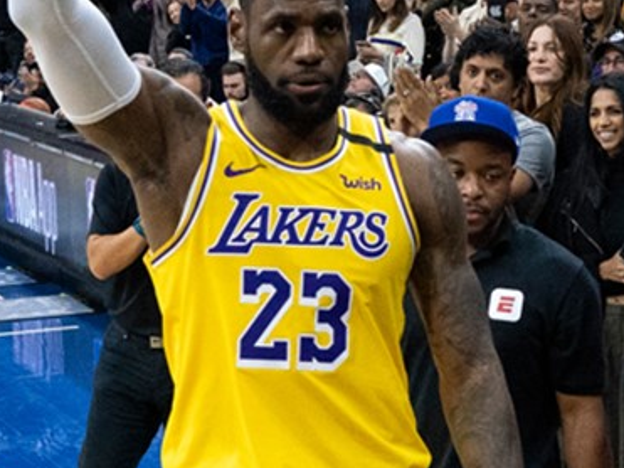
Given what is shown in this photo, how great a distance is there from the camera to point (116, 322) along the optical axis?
18.5 ft

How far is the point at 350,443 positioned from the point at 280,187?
498 mm

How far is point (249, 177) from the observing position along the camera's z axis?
327cm

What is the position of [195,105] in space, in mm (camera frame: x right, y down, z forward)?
(-225, -249, 3327)

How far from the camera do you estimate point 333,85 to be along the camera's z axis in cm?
330

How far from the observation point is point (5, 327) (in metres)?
10.0

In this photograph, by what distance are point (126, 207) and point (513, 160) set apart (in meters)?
1.75

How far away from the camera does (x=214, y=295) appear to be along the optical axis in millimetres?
3234

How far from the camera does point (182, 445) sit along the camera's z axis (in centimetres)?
333

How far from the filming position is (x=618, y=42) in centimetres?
711

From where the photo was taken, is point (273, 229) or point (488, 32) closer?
point (273, 229)

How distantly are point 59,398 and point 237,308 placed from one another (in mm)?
5420

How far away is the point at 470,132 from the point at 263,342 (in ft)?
3.86

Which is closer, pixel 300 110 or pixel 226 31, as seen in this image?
pixel 300 110

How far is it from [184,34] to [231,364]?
34.2 feet

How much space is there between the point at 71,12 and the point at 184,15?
34.3 feet

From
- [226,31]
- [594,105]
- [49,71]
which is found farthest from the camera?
[226,31]

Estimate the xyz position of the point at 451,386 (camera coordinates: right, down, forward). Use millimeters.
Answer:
(280, 305, 3489)

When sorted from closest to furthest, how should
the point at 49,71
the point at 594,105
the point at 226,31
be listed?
the point at 49,71 → the point at 594,105 → the point at 226,31

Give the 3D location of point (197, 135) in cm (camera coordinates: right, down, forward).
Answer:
(-22, -19, 331)

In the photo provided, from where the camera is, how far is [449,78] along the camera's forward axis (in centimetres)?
756

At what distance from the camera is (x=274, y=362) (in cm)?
322

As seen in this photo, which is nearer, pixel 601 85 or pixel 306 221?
pixel 306 221
